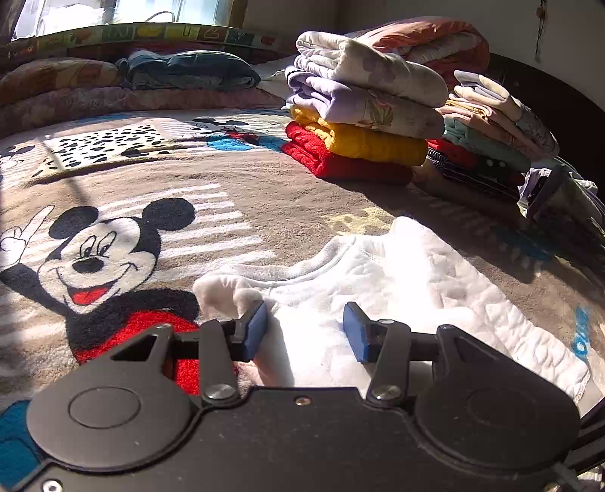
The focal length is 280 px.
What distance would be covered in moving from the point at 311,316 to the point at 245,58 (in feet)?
5.461

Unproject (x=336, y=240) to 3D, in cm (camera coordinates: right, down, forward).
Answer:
(2.8, -0.3, 24.6)

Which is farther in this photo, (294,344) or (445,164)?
(445,164)

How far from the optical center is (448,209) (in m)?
0.443

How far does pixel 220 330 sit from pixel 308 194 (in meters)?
0.289

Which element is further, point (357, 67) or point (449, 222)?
point (449, 222)

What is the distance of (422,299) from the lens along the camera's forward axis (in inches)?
6.56

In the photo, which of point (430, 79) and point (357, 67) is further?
point (430, 79)

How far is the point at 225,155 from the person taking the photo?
0.453 m

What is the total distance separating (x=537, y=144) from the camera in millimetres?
391

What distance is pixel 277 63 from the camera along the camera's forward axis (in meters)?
1.348

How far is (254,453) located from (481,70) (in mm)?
1292

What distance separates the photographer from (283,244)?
0.256 metres

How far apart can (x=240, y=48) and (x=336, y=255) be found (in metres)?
1.602

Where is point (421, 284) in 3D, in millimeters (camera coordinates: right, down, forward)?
(79, 27, 177)

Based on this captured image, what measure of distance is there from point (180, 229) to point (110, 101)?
2.932 ft

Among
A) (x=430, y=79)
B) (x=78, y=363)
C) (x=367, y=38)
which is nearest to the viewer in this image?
(x=78, y=363)

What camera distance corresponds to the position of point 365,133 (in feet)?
1.256

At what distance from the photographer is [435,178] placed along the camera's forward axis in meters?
0.492

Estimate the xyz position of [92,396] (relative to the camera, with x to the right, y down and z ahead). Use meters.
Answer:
(-0.052, 0.038, 0.047)

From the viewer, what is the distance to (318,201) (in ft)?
1.153

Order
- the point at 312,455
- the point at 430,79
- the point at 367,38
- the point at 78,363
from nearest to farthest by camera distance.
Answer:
1. the point at 312,455
2. the point at 78,363
3. the point at 430,79
4. the point at 367,38

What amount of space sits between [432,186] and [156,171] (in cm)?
47.5
